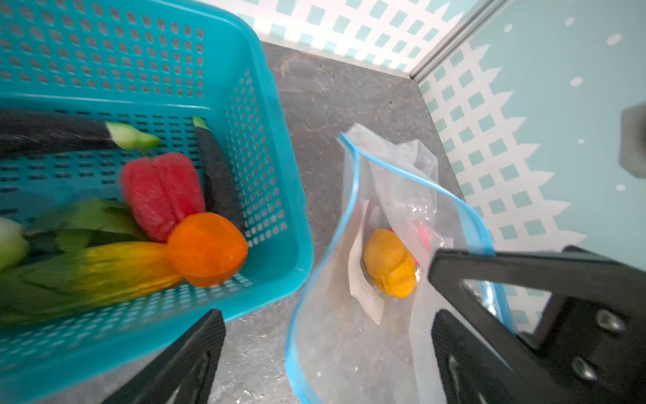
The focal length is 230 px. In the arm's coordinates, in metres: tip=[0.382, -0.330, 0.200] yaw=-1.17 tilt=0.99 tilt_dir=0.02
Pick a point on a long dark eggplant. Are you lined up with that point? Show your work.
Long dark eggplant: at (220, 195)
Going straight down, the gripper lands at: (238, 313)
Error right in the image: about -0.040 m
Error up in the image: about 0.105 m
Image right, in the arm's axes = (cos(yaw), sin(yaw)) = (cos(-1.17), sin(-1.17)) = (0.390, -0.921)
Image up, in the arm's axes = (-sin(yaw), cos(yaw)) = (0.921, 0.390)
Move = error right * image right + error up * image up = -0.040 * (0.390, -0.921) + 0.105 * (0.921, 0.390) = (0.081, 0.078) m
Target = tip + move = (0.382, -0.330) + (0.081, 0.078) = (0.463, -0.252) m
Length of the move = sqrt(0.081^2 + 0.078^2) = 0.112 m
Lined up (within 0.02 m)? 0.112 >= 0.02, so no
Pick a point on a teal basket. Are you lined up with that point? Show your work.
Teal basket: at (146, 63)
Going straight down, the gripper lands at: (238, 313)
Error right in the image: about -0.131 m
Error up in the image: about 0.216 m
Image right, in the arm's axes = (cos(yaw), sin(yaw)) = (cos(-1.17), sin(-1.17)) = (0.390, -0.921)
Image up, in the arm's axes = (-sin(yaw), cos(yaw)) = (0.921, 0.390)
Move = error right * image right + error up * image up = -0.131 * (0.390, -0.921) + 0.216 * (0.921, 0.390) = (0.148, 0.205) m
Target = tip + move = (0.382, -0.330) + (0.148, 0.205) = (0.530, -0.125) m
Length of the move = sqrt(0.148^2 + 0.205^2) = 0.253 m
Lined up (within 0.02 m)? 0.253 >= 0.02, so no
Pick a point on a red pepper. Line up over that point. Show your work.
Red pepper: at (160, 182)
Going straight down, the gripper lands at: (238, 313)
Error right in the image: about -0.089 m
Error up in the image: about 0.097 m
Image right, in the arm's axes = (cos(yaw), sin(yaw)) = (cos(-1.17), sin(-1.17)) = (0.390, -0.921)
Image up, in the arm's axes = (-sin(yaw), cos(yaw)) = (0.921, 0.390)
Move = error right * image right + error up * image up = -0.089 * (0.390, -0.921) + 0.097 * (0.921, 0.390) = (0.055, 0.120) m
Target = tip + move = (0.382, -0.330) + (0.055, 0.120) = (0.437, -0.210) m
Length of the move = sqrt(0.055^2 + 0.120^2) = 0.132 m
Already lined up (within 0.02 m)? 0.132 >= 0.02, so no
